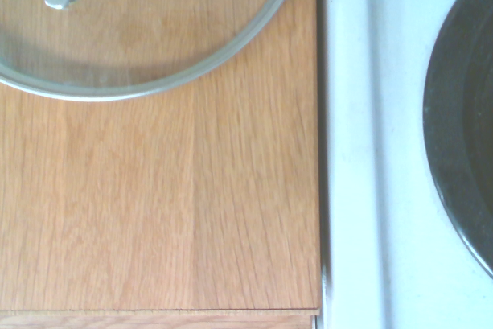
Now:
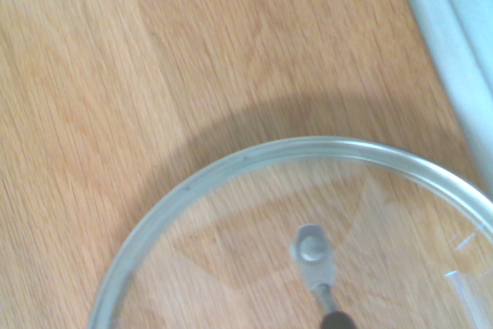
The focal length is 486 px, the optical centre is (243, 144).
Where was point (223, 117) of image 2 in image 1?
out of view
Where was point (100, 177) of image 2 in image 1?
out of view
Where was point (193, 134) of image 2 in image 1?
out of view
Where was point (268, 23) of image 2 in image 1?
out of view
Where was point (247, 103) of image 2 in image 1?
out of view
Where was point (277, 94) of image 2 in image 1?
out of view
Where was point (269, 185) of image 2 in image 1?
out of view
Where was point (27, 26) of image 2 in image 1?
out of view
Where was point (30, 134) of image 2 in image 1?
out of view
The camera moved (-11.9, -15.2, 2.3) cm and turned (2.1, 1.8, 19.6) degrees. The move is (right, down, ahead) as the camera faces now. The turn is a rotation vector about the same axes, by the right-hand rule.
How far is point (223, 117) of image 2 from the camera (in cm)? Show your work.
Same point in image 1: out of view, so can't triangulate
Estimated depth ≈ 19.3 cm
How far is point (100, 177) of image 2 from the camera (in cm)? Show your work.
Same point in image 1: out of view, so can't triangulate
Estimated depth ≈ 19.1 cm
